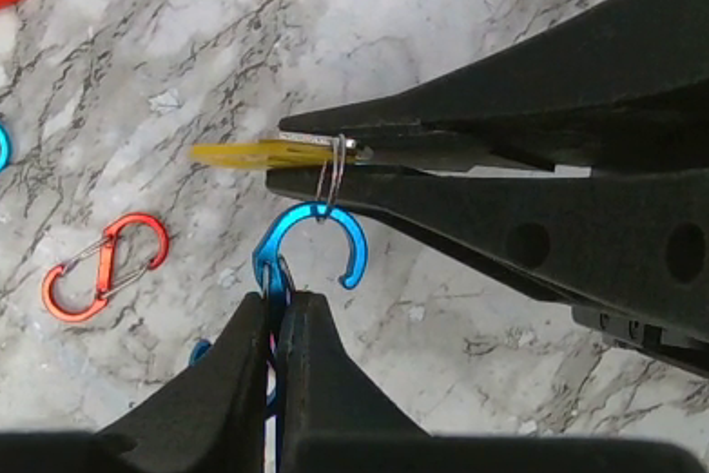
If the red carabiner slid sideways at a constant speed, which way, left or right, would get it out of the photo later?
right
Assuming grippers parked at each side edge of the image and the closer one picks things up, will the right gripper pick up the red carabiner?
no
